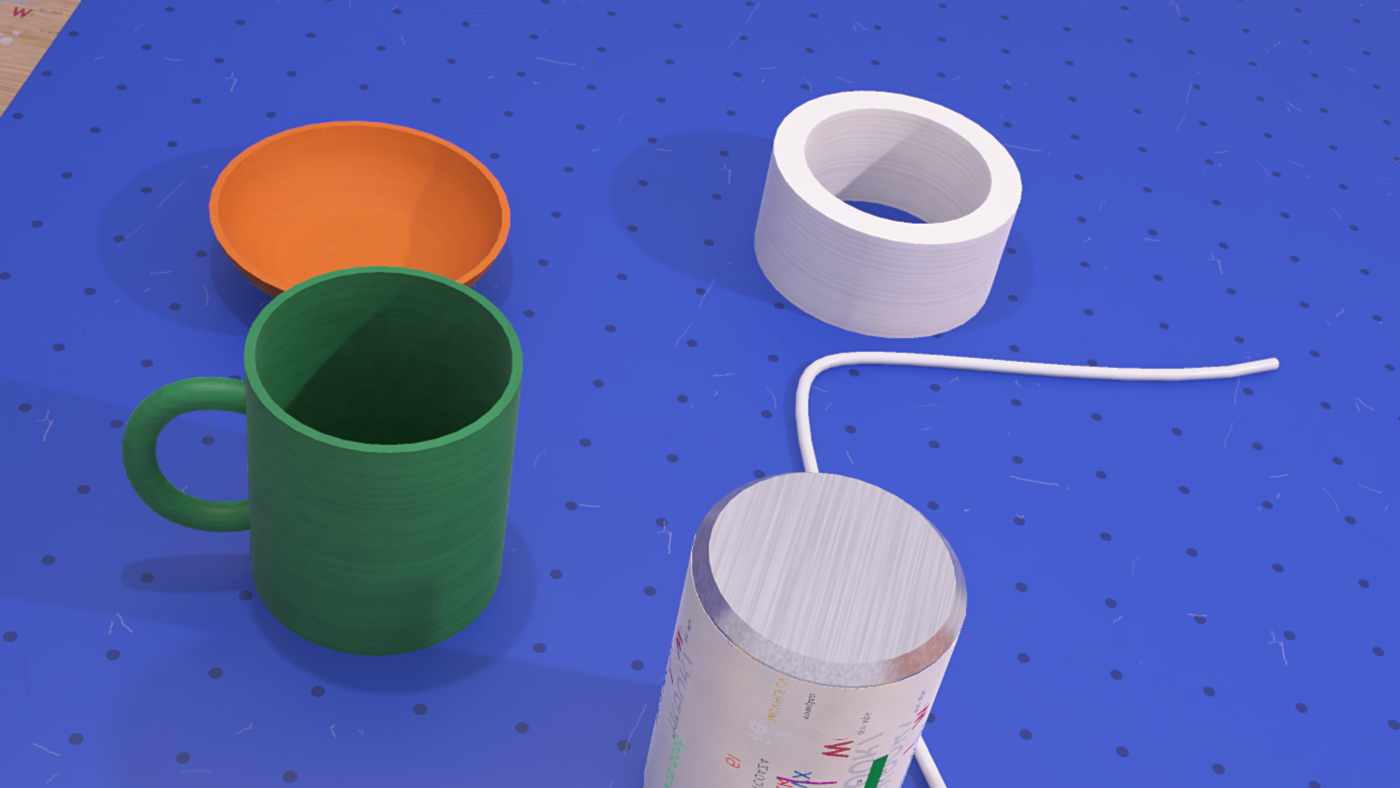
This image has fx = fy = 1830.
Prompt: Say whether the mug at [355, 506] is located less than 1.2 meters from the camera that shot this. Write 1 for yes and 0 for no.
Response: 1

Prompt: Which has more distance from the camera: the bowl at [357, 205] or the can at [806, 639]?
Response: the bowl

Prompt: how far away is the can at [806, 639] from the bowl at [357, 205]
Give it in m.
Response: 0.339 meters

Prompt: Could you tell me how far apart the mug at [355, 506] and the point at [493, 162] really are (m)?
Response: 0.273 meters

